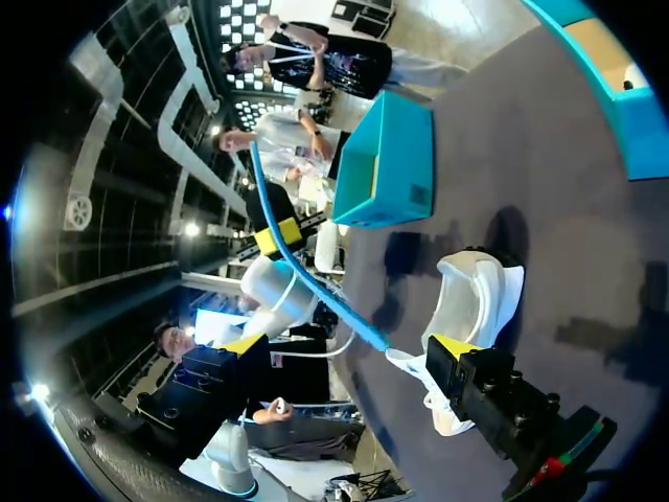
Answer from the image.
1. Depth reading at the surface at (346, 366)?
Roughly 83.7 centimeters
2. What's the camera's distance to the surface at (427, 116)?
Roughly 45.1 centimeters
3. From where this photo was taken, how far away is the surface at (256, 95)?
Roughly 531.6 centimeters
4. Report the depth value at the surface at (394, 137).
Roughly 42.0 centimeters
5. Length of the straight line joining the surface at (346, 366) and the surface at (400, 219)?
Roughly 64.4 centimeters
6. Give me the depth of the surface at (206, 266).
Roughly 597.0 centimeters
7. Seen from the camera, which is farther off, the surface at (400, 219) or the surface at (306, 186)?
The surface at (306, 186)
